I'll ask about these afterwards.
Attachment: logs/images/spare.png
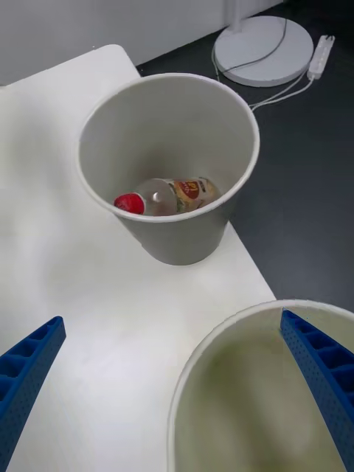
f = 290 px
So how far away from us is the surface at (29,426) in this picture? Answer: 433 millimetres.
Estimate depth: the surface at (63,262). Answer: 540 millimetres.
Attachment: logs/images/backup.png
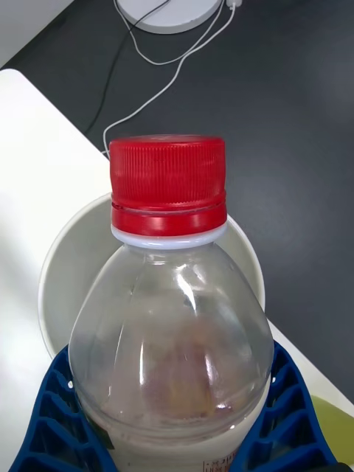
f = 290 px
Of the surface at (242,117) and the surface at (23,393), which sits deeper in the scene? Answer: The surface at (242,117).
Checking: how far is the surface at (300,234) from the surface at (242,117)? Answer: 605 millimetres.
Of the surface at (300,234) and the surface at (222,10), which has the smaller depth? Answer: The surface at (300,234).
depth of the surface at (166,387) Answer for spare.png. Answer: 437 millimetres.
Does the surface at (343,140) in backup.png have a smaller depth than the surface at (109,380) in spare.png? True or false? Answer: False.
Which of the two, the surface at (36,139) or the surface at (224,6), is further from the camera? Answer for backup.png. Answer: The surface at (224,6).
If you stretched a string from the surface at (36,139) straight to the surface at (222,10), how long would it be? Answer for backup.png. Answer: 1433 millimetres.
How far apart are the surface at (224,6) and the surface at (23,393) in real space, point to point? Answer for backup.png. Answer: 1850 millimetres.
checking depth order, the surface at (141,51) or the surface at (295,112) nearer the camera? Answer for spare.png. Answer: The surface at (295,112).
